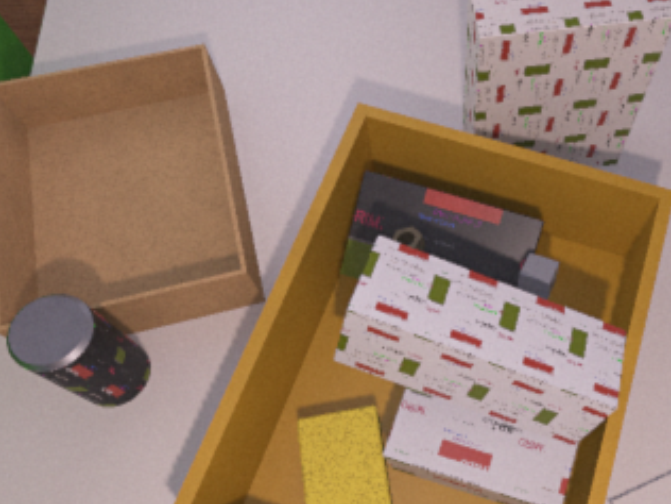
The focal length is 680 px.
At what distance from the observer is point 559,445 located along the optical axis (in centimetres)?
50.2

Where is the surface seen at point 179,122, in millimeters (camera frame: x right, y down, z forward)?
(-165, -140, 815)

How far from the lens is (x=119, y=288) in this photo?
729 mm

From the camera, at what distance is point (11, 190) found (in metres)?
0.75

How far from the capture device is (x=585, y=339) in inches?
18.55

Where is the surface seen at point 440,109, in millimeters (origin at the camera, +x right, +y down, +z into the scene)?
(122, -161, 781)

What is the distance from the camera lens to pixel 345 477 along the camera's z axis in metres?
0.57

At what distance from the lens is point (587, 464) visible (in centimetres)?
51.2

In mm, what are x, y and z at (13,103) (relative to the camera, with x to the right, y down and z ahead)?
(-324, -150, 801)

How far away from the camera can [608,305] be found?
642mm

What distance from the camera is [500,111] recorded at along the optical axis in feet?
2.06

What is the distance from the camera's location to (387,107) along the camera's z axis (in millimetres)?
792
